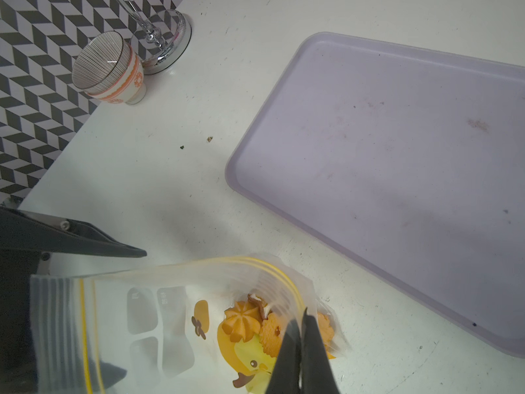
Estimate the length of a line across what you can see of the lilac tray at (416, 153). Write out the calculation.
Actual span: about 28.8 cm
Opposite edges: (379, 276), (507, 64)
Apparent span = sqrt((507 - 379)^2 + (276 - 64)^2) = 248 px
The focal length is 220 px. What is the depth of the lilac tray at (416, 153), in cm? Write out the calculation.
Distance = focal length * actual span / apparent span = 220 * 28.8 / 248 = 25.5 cm
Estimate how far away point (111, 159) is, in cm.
41.4
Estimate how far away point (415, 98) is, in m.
0.286
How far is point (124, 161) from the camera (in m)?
0.403
